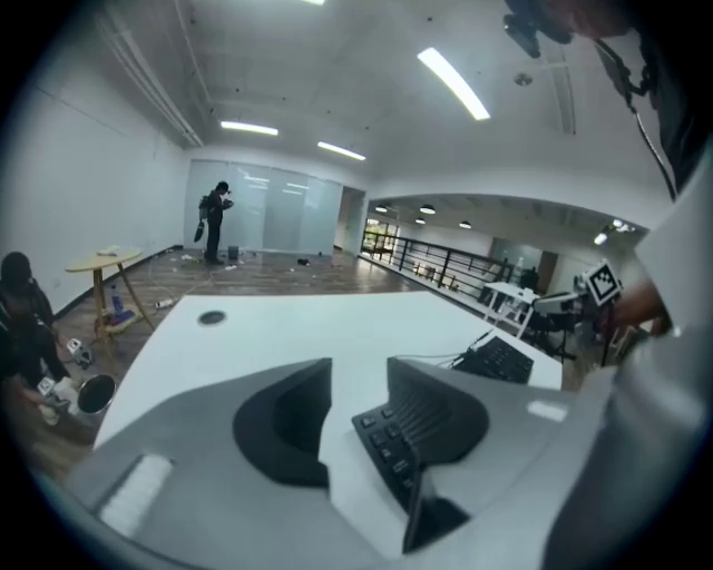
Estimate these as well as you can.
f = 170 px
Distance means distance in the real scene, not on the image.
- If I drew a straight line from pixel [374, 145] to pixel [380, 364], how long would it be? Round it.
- Around 564 cm, point to point.
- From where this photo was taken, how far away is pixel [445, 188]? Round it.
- 316 cm.
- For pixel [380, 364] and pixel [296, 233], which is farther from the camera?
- My answer is pixel [296, 233].
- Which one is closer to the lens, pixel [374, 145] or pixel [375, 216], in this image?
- It looks like pixel [374, 145] is nearer.
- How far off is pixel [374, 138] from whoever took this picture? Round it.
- It's about 380 cm away.
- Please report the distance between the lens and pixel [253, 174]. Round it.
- 355 cm, roughly.
